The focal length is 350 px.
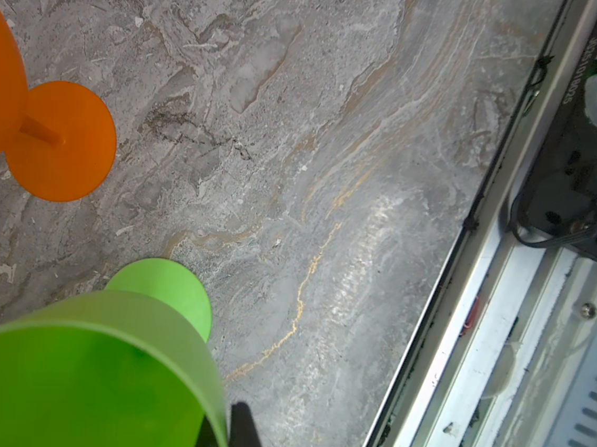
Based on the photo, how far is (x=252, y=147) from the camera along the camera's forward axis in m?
0.234

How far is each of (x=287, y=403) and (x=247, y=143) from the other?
0.165 m

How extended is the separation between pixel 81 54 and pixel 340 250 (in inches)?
8.38

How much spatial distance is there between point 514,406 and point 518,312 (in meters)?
0.058

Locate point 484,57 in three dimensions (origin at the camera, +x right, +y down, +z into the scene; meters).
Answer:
(0.119, -0.103, 0.264)

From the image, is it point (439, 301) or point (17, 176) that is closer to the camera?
point (17, 176)

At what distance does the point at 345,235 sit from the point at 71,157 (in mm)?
188

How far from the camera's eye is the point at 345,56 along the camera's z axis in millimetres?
245

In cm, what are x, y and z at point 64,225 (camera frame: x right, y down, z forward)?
(-15.6, 0.2, 21.1)

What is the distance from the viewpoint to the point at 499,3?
0.870ft

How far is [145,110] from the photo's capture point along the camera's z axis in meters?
0.220

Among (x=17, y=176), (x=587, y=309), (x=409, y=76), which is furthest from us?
(x=587, y=309)

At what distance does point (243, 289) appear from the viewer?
23.4 cm

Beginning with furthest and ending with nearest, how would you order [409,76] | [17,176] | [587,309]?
1. [587,309]
2. [409,76]
3. [17,176]

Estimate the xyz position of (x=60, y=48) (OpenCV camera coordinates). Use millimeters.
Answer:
(-159, -110, 209)

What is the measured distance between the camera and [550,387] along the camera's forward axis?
0.895 feet

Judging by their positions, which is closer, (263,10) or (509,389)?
(263,10)

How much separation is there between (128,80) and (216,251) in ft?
0.403

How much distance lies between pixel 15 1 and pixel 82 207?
13.7 cm

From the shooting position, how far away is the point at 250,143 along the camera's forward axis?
234 mm

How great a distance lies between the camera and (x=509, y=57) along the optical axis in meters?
0.267

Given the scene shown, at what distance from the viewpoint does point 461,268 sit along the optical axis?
0.869ft

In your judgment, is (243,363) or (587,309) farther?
(587,309)
